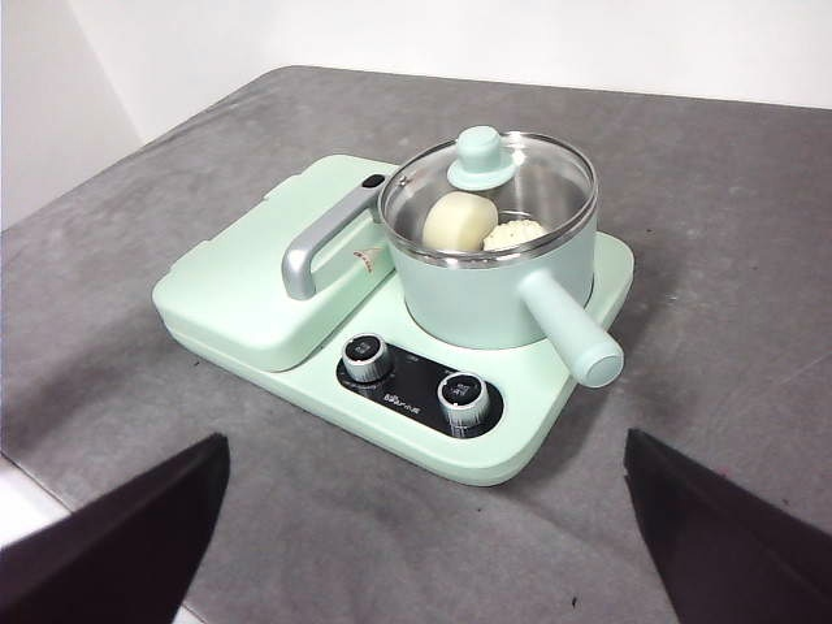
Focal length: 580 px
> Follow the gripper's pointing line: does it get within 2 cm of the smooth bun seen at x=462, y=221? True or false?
False.
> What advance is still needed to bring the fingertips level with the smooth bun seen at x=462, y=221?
Approximately 33.0 cm.
